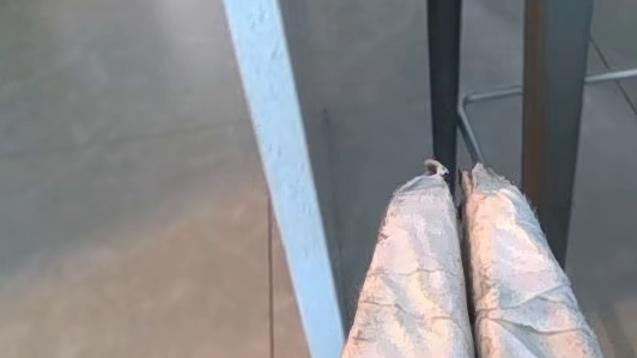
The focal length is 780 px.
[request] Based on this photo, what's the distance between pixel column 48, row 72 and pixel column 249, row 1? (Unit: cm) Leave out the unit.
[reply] 117.9
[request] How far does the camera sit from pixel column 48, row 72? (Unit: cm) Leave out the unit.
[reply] 166.5
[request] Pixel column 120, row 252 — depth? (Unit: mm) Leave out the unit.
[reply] 1203
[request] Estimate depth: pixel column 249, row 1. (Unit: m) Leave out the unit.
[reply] 0.598
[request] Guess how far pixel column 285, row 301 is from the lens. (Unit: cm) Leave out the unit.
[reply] 108.4
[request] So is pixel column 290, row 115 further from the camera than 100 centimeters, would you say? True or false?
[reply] false
